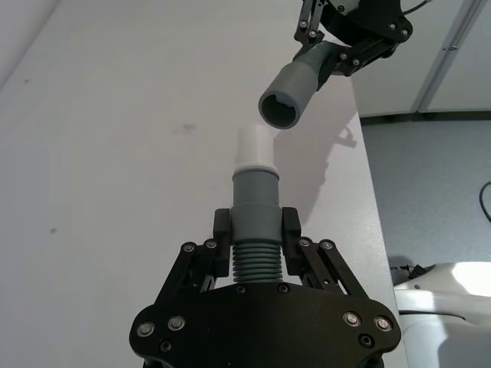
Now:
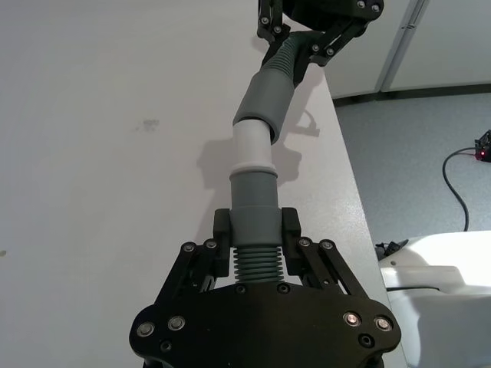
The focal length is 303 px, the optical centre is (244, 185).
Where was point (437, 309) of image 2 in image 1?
[461, 338]
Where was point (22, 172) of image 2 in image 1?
[75, 163]
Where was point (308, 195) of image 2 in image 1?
[327, 204]
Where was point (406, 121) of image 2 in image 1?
[442, 144]
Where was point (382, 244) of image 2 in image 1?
[407, 267]
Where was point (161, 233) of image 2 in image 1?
[189, 226]
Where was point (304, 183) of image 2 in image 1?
[325, 192]
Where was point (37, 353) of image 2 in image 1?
[76, 317]
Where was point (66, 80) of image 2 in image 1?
[118, 85]
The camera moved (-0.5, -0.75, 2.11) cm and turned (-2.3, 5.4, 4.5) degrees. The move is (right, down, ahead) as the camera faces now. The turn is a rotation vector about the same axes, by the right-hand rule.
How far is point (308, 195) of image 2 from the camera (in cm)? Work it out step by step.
Same point in image 1: (327, 204)
Lens distortion: small
With the camera's turn undone = (327, 204) rotated by (2.3, -5.4, -4.5) degrees = (298, 186)
Shift in x = 298 - 308 = -10 px
Pixels from centre = 298 - 244 = 54 px
Depth = (focal length * move right - pixels from centre * move ahead) / shift = (303 * (-0.5) - 54 * 2.11) / (-10) = (-151.5 - 113.94) / (-10) = -265.44 / (-10) = 26.5 cm
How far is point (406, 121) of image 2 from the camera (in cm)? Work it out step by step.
Same point in image 1: (442, 144)
Lens distortion: small
With the camera's turn undone = (442, 144) rotated by (2.3, -5.4, -4.5) degrees = (401, 120)
Shift in x = 401 - 406 = -5 px, too small to triangulate
Depth by eye ~ 111.6 cm
